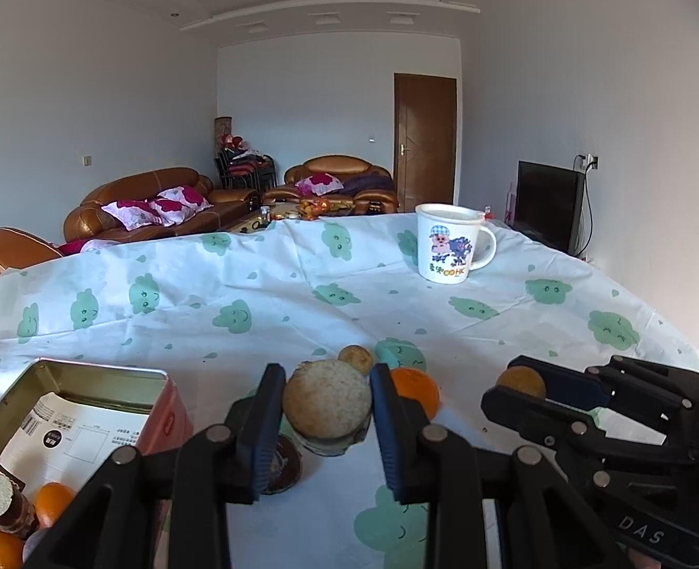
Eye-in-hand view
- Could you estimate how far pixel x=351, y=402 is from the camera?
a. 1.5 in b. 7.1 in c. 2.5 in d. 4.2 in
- d
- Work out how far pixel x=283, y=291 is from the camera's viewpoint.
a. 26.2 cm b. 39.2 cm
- b
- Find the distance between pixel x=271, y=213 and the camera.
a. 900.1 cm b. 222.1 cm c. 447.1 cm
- b
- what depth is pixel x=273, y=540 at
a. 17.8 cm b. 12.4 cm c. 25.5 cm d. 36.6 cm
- b
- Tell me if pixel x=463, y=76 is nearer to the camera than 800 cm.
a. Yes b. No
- a
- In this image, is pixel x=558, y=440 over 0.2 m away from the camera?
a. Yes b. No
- b
